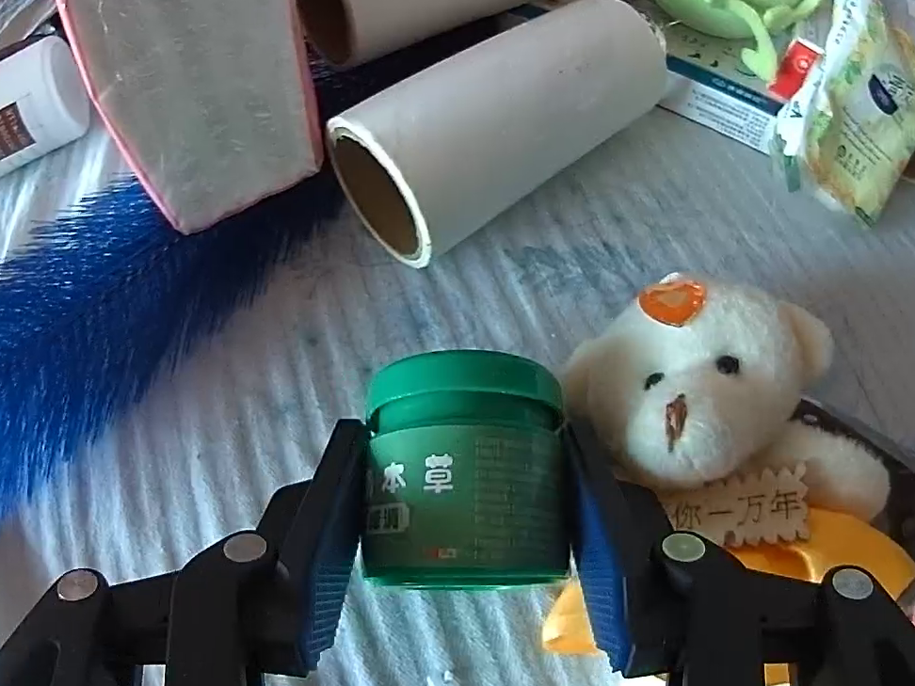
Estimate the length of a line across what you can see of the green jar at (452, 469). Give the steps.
True span ≈ 3.7 cm
Edge pixels: (366, 467), (567, 472)
Apparent span = √((567 − 366)² + (472 − 467)²) = 201 px
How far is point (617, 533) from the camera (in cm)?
8.2
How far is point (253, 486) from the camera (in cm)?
13.3
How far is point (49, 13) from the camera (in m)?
0.271
